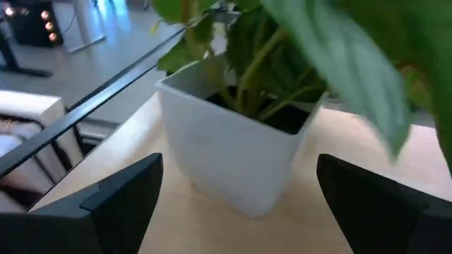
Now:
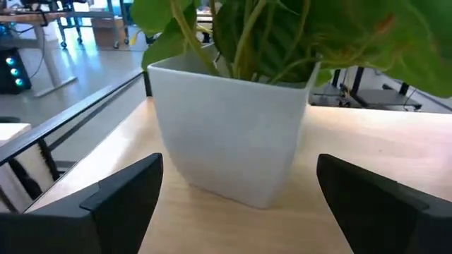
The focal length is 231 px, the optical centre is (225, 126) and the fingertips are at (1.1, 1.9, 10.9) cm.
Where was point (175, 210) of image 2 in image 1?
[175, 208]
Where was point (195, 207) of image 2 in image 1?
[194, 207]
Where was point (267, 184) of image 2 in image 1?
[260, 197]
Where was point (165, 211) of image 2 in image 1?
[166, 207]
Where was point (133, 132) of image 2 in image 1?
[148, 120]
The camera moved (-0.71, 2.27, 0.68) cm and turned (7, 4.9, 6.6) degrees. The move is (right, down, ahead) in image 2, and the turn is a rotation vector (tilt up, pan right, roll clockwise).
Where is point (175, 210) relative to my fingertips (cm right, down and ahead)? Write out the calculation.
Same point in image 1: (175, 208)
Lens distortion: small
Without the rotation = (175, 208) rotated by (-7, -4.9, -6.6) degrees = (163, 251)
Parallax in y = 251 - 210 = 41 px
Pixels from centre = 251 - 126 = 125 px
Depth = (focal length × move down - pixels from centre × move ahead) / parallax = (231 × 2.27 - 125 × 0.68) / 41 = (524.37 - 85) / 41 = 439.37 / 41 = 10.7 cm
Right of the camera = (x - centre x) × depth / focal length = (175 - 225) × 10.7 / 231 = -2.3 cm
Down from the camera = (y - centre y) × depth / focal length = (210 - 126) × 10.7 / 231 = 3.9 cm
From the fingertips = (right, down, depth) - fingertips = (-2.3, 3.9, 10.7) - (1.1, 1.9, 10.9) = (-3.4, 2.0, -0.2) cm
Is that point where the fingertips would close? no
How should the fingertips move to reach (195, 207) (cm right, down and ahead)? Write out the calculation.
Same point in image 1: (194, 207)
Lens distortion: small
Without the rotation = (194, 207) rotated by (-7, -4.9, -6.6) degrees = (183, 246)
Parallax in y = 246 - 207 = 39 px
Pixels from centre = 246 - 126 = 120 px
Depth = (focal length × move down - pixels from centre × move ahead) / parallax = (231 × 2.27 - 120 × 0.68) / 39 = (524.37 - 81.6) / 39 = 442.77 / 39 = 11.4 cm
Right of the camera = (x - centre x) × depth / focal length = (195 - 225) × 11.4 / 231 = -1.5 cm
Down from the camera = (y - centre y) × depth / focal length = (207 - 126) × 11.4 / 231 = 4.0 cm
From the fingertips = (right, down, depth) - fingertips = (-1.5, 4.0, 11.4) - (1.1, 1.9, 10.9) = (-2.6, 2.1, 0.5) cm
Is that point where the fingertips would close? no
